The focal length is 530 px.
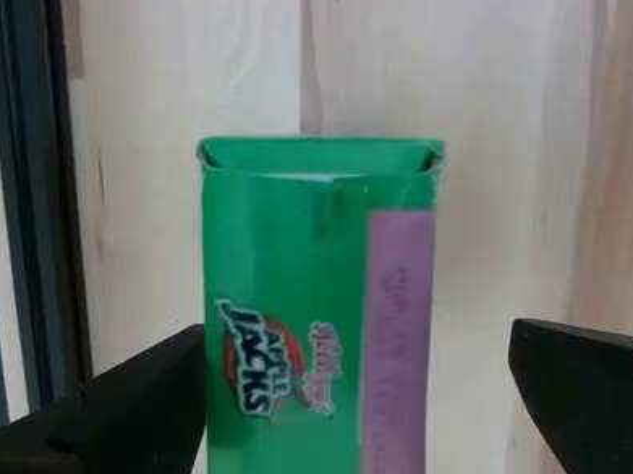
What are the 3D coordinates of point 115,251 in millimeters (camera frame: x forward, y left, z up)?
(228, 88, -7)

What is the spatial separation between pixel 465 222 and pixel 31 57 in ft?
0.584

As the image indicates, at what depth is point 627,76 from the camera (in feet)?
0.592

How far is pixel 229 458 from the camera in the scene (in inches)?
3.57

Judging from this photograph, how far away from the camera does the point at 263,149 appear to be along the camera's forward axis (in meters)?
0.083

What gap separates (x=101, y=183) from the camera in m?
0.223

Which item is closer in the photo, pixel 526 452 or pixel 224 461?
pixel 224 461

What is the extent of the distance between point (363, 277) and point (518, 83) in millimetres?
138

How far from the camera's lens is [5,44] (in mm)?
202

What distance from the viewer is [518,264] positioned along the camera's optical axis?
0.198 m

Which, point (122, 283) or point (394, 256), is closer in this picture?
point (394, 256)

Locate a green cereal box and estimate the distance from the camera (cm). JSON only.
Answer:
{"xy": [321, 380], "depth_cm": 8.5}

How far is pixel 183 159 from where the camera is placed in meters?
0.214

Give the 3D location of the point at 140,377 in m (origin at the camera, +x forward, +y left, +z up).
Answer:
(0.079, 0.027, -0.022)

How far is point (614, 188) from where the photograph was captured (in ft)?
0.616

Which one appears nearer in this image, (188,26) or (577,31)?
(577,31)

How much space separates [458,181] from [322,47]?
0.071m
